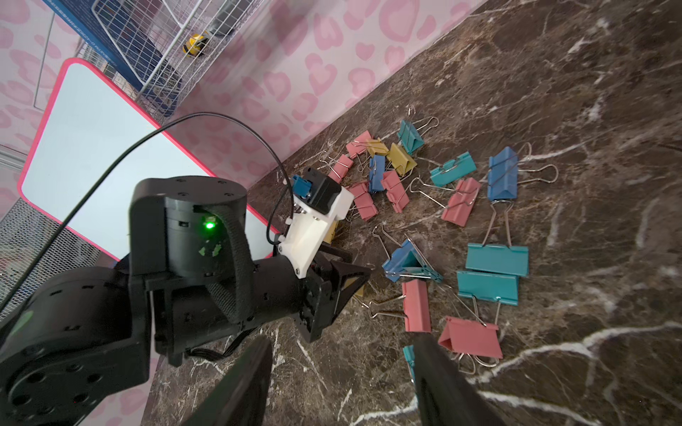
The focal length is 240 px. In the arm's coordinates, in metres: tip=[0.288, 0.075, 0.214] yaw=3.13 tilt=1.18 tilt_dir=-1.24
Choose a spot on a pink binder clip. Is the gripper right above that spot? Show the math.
Pink binder clip: pixel (391, 184)
Spot straight below the gripper: (475, 371)
Error right in the image ≈ -0.033 m
Error up in the image ≈ 0.199 m
Image right, in the arm's axes = (cos(yaw), sin(yaw)) = (cos(3.13), sin(3.13)) = (-1.000, 0.012)
Image up, in the arm's axes = (-sin(yaw), cos(yaw)) = (-0.012, -1.000)
Move = error right × image right + error up × image up = -0.033 × (-1.000, 0.012) + 0.199 × (-0.012, -1.000) = (0.031, -0.199) m
Target = tip + move = (0.288, 0.075) + (0.031, -0.199) = (0.319, -0.124) m
Distance to move = √(0.031² + (-0.199)²) = 0.201 m
Lined up (within 0.02 m)? 0.201 ≥ 0.02, so no
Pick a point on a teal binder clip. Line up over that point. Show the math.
Teal binder clip: pixel (458, 167)
Spot straight below the gripper: (475, 371)
Error right in the image ≈ 0.045 m (measured parallel to the ground, though from here the point appears left of the landing spot)
Error up in the image ≈ 0.199 m
Image right, in the arm's axes = (cos(yaw), sin(yaw)) = (cos(3.13), sin(3.13)) = (-1.000, 0.012)
Image up, in the arm's axes = (-sin(yaw), cos(yaw)) = (-0.012, -1.000)
Move = error right × image right + error up × image up = 0.045 × (-1.000, 0.012) + 0.199 × (-0.012, -1.000) = (-0.047, -0.198) m
Target = tip + move = (0.288, 0.075) + (-0.047, -0.198) = (0.241, -0.123) m
Distance to move = √((-0.047)² + (-0.198)²) = 0.204 m
Lined up to begin with (within 0.02 m)? 0.204 ≥ 0.02, so no
